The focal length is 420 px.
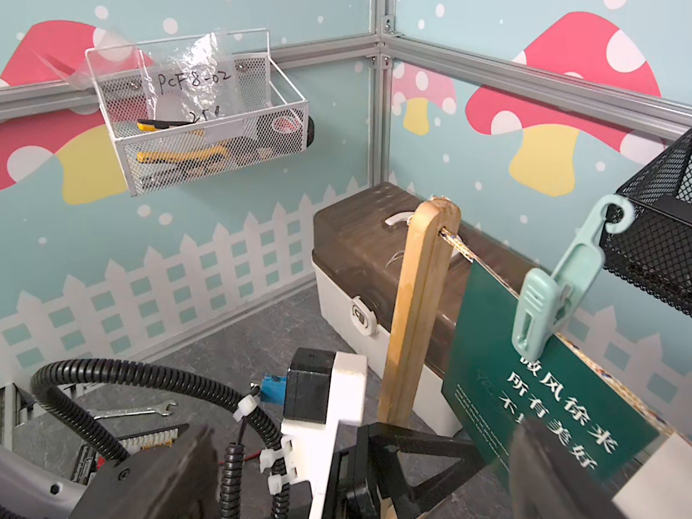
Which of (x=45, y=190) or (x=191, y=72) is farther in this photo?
(x=45, y=190)

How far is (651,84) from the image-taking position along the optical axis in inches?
17.96

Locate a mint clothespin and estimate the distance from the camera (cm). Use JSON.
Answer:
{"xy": [556, 296], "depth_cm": 21.0}

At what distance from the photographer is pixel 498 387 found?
258 millimetres

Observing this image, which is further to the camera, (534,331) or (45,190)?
(45,190)

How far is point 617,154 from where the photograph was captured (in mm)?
514

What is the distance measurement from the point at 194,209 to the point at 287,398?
1.859 ft

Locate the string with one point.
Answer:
[455, 241]

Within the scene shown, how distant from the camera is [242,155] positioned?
0.583 metres

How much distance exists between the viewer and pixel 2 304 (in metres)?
0.643

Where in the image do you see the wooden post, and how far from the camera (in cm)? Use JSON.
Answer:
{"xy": [416, 310], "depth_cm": 28.2}

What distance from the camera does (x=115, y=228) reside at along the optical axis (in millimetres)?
679

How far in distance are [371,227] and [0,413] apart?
0.619 meters

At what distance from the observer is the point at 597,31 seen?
48.1 cm

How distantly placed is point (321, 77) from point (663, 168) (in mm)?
555

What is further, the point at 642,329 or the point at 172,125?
the point at 642,329

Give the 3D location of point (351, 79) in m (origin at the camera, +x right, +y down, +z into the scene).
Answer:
(0.011, -0.326, 0.785)

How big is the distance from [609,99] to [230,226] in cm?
63.1

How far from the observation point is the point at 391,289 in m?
0.570

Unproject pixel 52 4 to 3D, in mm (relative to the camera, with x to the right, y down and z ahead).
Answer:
(-363, -295, 503)
